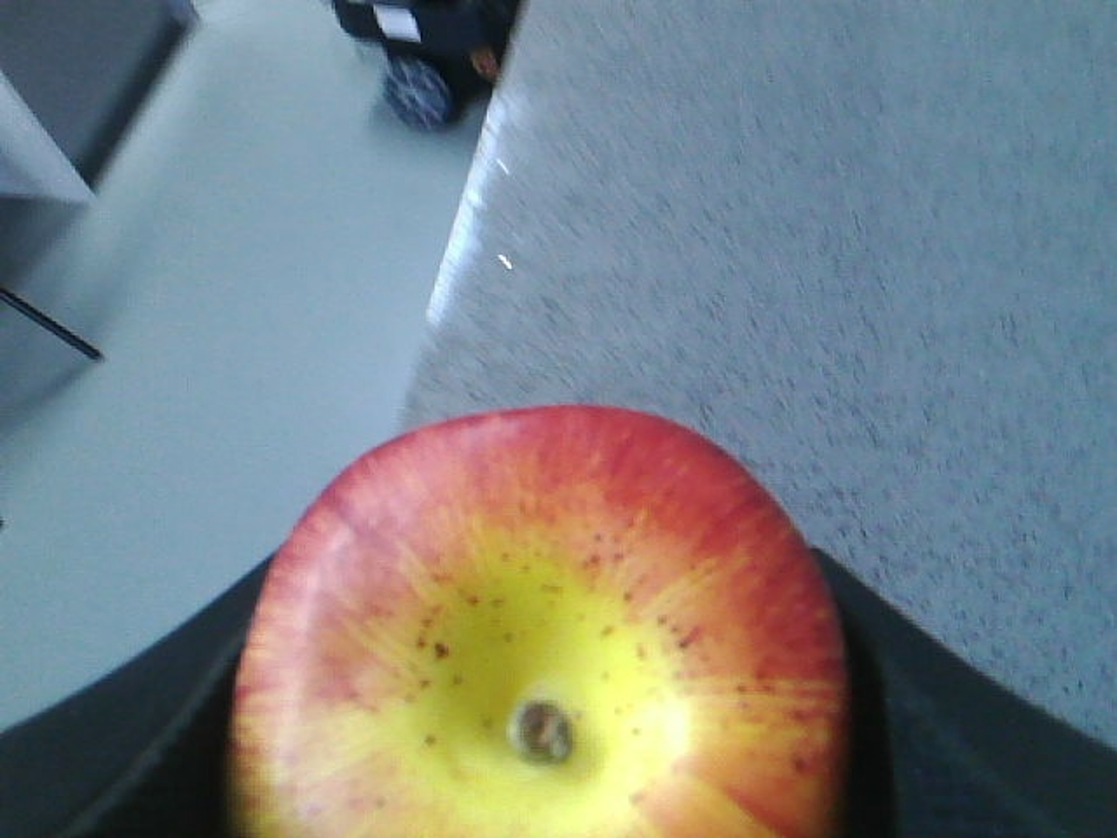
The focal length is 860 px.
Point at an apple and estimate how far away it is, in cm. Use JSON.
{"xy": [545, 620], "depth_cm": 8.4}
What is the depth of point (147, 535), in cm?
146.7
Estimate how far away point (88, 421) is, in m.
1.603
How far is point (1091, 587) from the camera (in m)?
0.420
